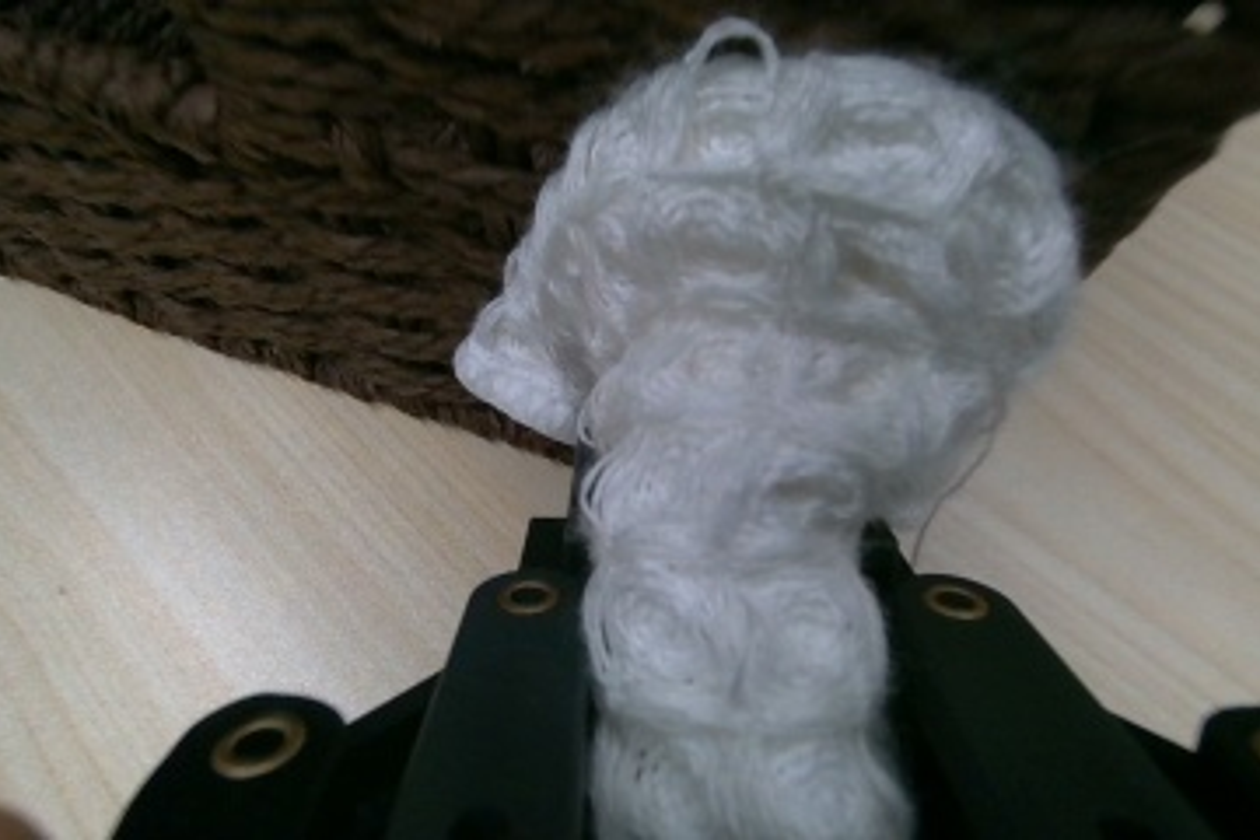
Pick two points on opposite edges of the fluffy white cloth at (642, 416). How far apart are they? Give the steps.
True size ~ 5.5 cm
Endpoints: (457, 361), (936, 505)
Size in the image = sqrt((936 - 457)**2 + (505 - 361)**2) = 500 px
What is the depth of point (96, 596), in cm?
13.3
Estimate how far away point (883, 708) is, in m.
0.066
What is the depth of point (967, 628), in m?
0.069
